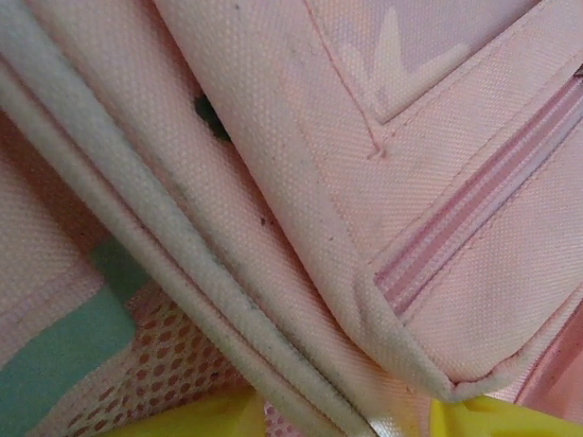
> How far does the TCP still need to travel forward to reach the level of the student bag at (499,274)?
about 1.0 cm
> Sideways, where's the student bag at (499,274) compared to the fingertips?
right 3.3 cm
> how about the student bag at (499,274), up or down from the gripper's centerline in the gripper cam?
up
